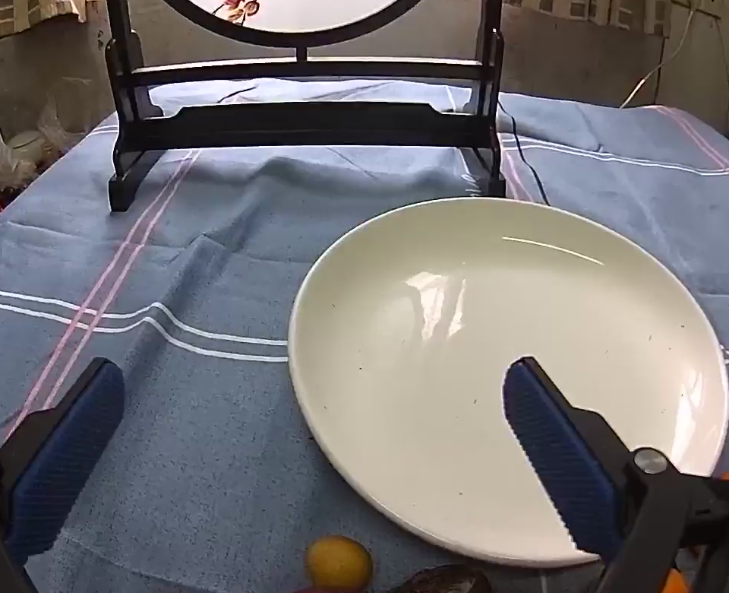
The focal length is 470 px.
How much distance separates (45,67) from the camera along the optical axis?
0.955m

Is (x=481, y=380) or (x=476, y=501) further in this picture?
(x=481, y=380)

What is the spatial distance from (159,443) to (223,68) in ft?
1.045

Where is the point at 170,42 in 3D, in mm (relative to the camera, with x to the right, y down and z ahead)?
(-476, -625, 963)

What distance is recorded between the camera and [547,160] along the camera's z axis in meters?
0.465

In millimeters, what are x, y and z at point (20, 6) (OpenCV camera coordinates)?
(-755, -622, 670)

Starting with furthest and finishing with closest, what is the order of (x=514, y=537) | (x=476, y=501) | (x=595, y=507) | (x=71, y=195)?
(x=71, y=195) → (x=476, y=501) → (x=514, y=537) → (x=595, y=507)

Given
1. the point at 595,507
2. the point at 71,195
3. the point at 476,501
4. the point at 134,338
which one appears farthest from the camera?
the point at 71,195

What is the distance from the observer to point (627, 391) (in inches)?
9.38

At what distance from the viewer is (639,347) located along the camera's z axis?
0.857 feet

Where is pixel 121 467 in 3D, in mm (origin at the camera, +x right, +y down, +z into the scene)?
(-113, 87, 194)

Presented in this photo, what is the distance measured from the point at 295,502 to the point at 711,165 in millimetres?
624

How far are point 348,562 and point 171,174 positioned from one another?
0.378m

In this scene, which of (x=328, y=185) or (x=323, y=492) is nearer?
(x=323, y=492)

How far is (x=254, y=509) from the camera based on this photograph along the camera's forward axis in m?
0.192

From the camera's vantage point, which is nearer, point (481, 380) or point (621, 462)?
point (621, 462)

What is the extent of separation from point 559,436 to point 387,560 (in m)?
0.127

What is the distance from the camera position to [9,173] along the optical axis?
0.842 m

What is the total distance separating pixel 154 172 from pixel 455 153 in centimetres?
30.7

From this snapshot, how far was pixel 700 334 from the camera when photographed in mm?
236

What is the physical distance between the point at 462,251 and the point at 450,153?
0.186 metres

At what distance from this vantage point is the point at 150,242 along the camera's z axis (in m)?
0.332

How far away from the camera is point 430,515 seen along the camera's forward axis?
7.13 inches
